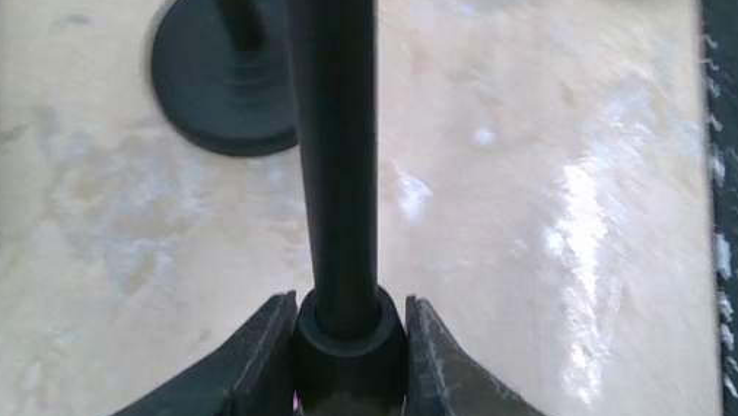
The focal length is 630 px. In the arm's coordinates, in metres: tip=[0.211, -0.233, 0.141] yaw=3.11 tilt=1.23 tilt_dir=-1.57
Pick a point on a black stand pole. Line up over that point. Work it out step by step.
Black stand pole: pixel (325, 70)
Spot straight below the gripper: (350, 311)
Error right in the picture ≈ 0.007 m (measured in the arm's xy plane; from this camera angle, the point appears left of the landing spot)
Error up in the picture ≈ 0.013 m
Picture right, in the arm's axes = (cos(yaw), sin(yaw)) = (cos(3.11), sin(3.11)) = (-1.000, 0.032)
Picture up, in the arm's axes = (-sin(yaw), cos(yaw)) = (-0.032, -1.000)
Move = error right × picture right + error up × picture up = 0.007 × (-1.000, 0.032) + 0.013 × (-0.032, -1.000) = (-0.007, -0.013) m
Goal = tip + move = (0.211, -0.233) + (-0.007, -0.013) = (0.204, -0.246) m
Length of the move = √((-0.007)² + (-0.013)²) = 0.015 m
Lined up already (within 0.02 m)? 0.015 < 0.02, so yes
